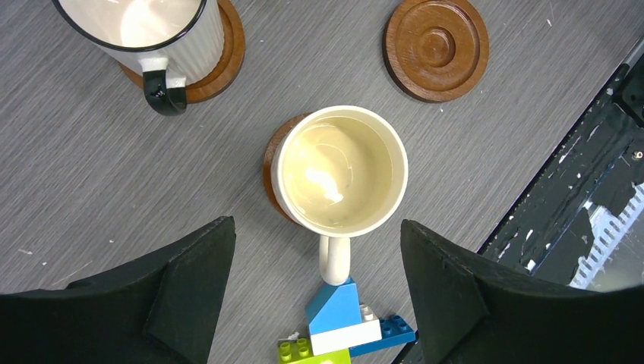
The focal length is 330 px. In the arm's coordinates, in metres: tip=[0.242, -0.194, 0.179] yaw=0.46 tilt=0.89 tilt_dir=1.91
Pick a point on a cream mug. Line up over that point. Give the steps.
Cream mug: pixel (339, 164)
Where the gripper would land: (301, 211)
Offset right in the picture ~ 0.043 m
Offset up in the picture ~ 0.038 m
Picture right, in the arm's axes = (cos(yaw), sin(yaw)) = (cos(0.46), sin(0.46)) = (0.896, 0.444)
Picture up, in the arm's axes = (-sin(yaw), cos(yaw)) = (-0.444, 0.896)
Move = offset right * picture right + offset up * picture up = 0.043 * (0.896, 0.444) + 0.038 * (-0.444, 0.896) = (0.022, 0.053) m
Goal = tip + move = (0.242, -0.194) + (0.022, 0.053) = (0.264, -0.141) m
Distance to move = sqrt(0.022**2 + 0.053**2) = 0.057 m
Lined up before moving (within 0.02 m)? 0.057 >= 0.02, so no
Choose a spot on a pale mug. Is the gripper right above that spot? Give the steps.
Pale mug: pixel (140, 22)
Where the gripper would land: (301, 211)
Offset right in the picture ~ -0.127 m
Offset up in the picture ~ 0.151 m
Picture right, in the arm's axes = (cos(yaw), sin(yaw)) = (cos(0.46), sin(0.46)) = (0.896, 0.444)
Picture up, in the arm's axes = (-sin(yaw), cos(yaw)) = (-0.444, 0.896)
Move = offset right * picture right + offset up * picture up = -0.127 * (0.896, 0.444) + 0.151 * (-0.444, 0.896) = (-0.181, 0.079) m
Goal = tip + move = (0.242, -0.194) + (-0.181, 0.079) = (0.061, -0.115) m
Distance to move = sqrt((-0.181)**2 + 0.079**2) = 0.197 m
Lined up (within 0.02 m)? 0.197 >= 0.02, so no
